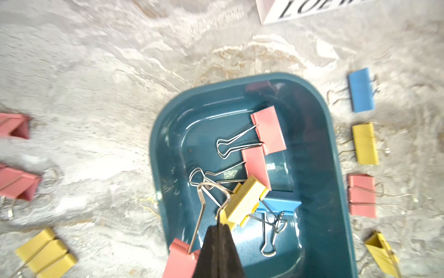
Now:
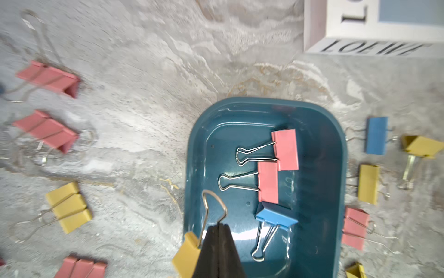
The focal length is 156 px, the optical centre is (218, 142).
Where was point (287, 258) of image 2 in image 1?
[300, 246]
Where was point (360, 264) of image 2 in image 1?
[378, 232]
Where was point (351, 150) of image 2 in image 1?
[339, 113]
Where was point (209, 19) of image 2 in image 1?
[152, 17]
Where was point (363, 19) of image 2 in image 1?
out of view
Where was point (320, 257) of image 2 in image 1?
[331, 238]
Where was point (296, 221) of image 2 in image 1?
[300, 203]
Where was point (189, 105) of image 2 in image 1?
[152, 113]
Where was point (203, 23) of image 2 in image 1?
[147, 23]
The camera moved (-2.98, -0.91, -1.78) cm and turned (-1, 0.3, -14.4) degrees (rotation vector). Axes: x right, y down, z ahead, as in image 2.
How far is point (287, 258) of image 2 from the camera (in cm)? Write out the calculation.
Same point in image 1: (300, 246)
Lens distortion: small, but non-square pixels can throw off triangulation
Estimated depth ~ 22.3 cm
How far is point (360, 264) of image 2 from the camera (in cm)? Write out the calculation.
Same point in image 1: (378, 232)
Lens distortion: small, but non-square pixels can throw off triangulation
Estimated depth ~ 23.8 cm
